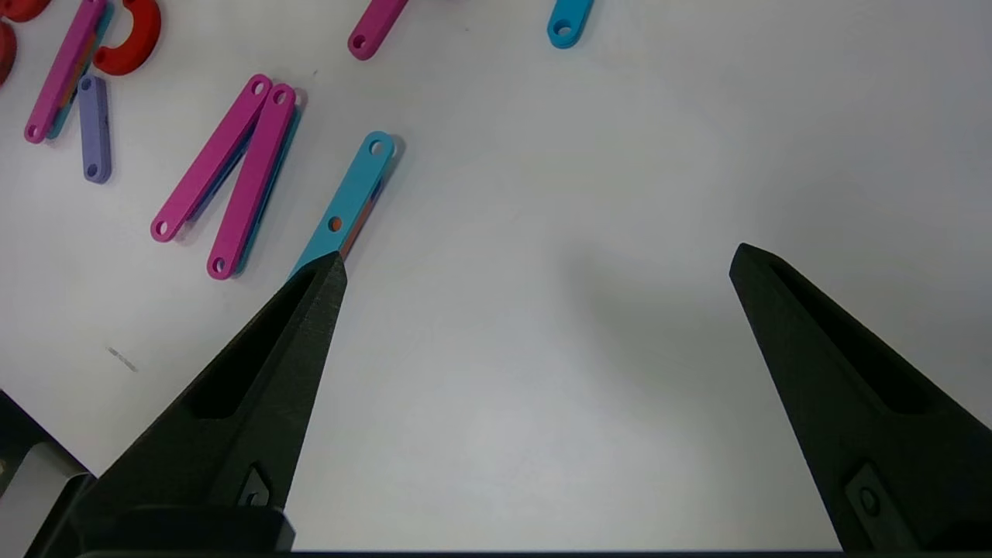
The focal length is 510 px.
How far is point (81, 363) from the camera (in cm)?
35.0
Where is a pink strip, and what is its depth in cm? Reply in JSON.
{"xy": [177, 210], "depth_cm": 32.9}
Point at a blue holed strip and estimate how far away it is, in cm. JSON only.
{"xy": [98, 39], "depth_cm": 39.1}
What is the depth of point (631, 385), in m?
0.241
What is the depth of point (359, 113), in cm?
31.0
